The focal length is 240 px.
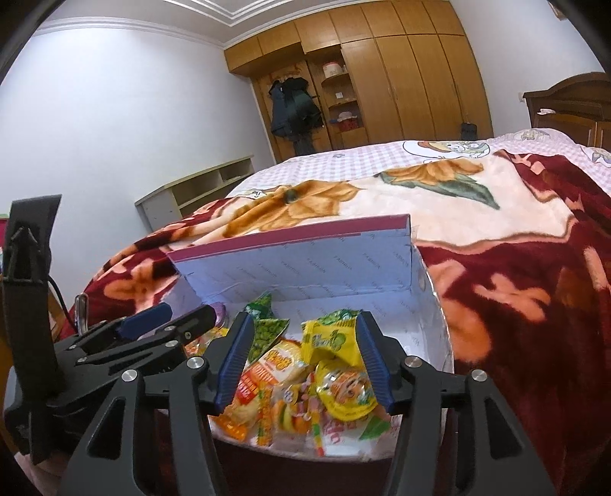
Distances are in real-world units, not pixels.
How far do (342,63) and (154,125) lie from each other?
7.653ft

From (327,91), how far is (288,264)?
3.25 m

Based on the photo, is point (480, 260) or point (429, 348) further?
point (480, 260)

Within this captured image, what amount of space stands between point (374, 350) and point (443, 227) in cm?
31.9

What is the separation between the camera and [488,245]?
25.0cm

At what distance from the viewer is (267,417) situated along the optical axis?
0.12 metres

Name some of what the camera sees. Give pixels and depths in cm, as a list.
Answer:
- box (435,328): 14.0 cm
- yellow jelly cup (347,388): 11.4 cm
- yellow packet (328,339): 13.8 cm

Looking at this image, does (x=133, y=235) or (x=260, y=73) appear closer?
(x=133, y=235)

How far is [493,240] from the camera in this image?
253mm

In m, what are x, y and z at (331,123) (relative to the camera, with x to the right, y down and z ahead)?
(0.340, -1.790, 2.773)

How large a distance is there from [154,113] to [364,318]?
214.9cm

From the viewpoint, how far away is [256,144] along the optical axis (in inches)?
111.78

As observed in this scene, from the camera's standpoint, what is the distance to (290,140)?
3.09m

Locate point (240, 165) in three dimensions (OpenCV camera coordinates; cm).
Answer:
(-60.7, -83.9, 199.6)

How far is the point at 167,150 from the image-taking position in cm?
153.9

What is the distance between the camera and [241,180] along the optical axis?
77.56 inches

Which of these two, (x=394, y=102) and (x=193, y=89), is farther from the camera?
(x=394, y=102)

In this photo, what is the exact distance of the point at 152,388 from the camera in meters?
0.06
